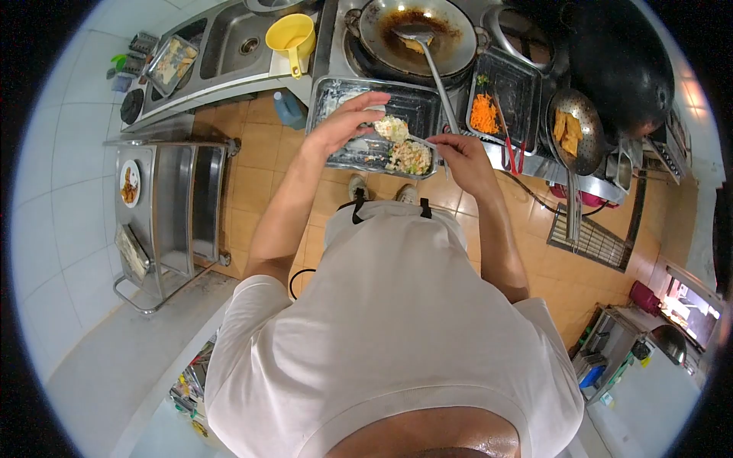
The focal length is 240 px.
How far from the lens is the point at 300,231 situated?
396 millimetres

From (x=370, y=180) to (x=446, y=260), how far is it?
3.866 ft

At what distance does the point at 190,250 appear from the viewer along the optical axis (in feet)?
3.397

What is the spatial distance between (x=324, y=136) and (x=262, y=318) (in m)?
0.274

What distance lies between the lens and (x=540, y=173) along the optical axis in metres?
0.606

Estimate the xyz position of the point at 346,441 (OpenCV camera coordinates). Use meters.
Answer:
(-0.017, 0.139, 0.116)

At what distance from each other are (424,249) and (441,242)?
59 millimetres

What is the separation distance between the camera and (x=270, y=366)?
6.50 inches

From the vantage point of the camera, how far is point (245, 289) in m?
0.292

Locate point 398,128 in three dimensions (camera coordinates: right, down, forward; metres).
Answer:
(0.044, -0.180, 0.351)

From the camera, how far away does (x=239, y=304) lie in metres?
0.269

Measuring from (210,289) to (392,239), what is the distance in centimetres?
166.2

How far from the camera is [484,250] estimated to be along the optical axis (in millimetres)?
378

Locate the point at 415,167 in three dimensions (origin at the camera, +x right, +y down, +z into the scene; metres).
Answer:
(0.113, -0.186, 0.585)

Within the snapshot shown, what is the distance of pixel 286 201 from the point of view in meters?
0.362

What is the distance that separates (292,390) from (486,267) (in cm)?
36.9

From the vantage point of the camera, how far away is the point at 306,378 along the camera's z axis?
154 mm
